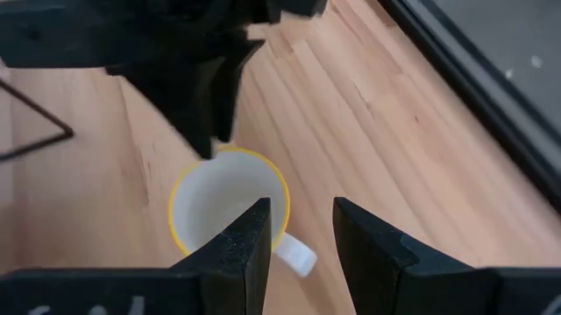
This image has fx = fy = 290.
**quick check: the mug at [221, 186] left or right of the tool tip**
left

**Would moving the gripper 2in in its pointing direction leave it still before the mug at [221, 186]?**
Yes.

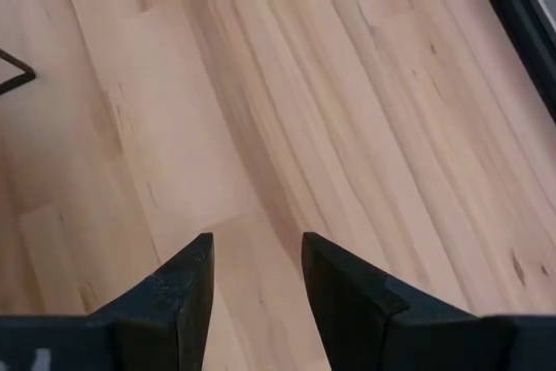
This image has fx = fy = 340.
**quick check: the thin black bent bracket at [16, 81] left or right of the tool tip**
left

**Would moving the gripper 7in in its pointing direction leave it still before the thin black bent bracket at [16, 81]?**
Yes.

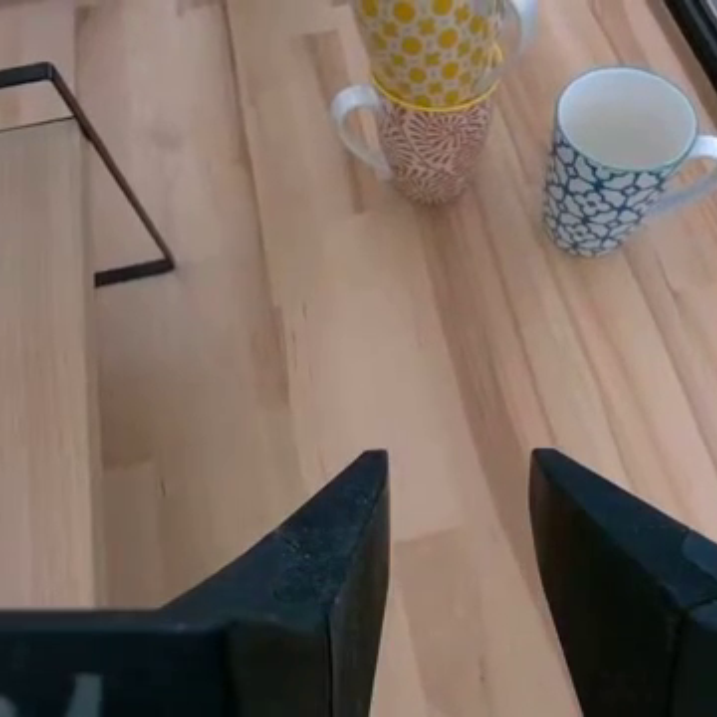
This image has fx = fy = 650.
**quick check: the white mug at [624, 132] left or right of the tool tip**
right

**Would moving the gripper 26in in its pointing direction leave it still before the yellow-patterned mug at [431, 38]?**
No.

